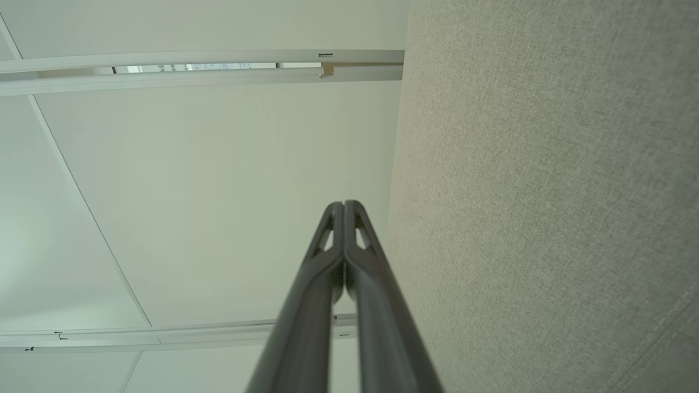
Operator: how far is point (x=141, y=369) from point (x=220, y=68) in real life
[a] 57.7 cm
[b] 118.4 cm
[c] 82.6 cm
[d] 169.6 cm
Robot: b
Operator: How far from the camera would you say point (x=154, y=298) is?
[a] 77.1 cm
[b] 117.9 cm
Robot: b
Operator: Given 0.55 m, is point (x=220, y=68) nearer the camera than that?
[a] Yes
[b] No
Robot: b
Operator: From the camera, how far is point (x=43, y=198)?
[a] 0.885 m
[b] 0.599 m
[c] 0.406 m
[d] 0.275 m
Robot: a
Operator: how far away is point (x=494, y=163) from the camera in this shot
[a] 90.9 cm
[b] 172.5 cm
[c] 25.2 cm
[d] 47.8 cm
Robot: c
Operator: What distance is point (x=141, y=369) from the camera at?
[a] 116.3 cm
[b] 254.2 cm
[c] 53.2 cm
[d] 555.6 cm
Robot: a
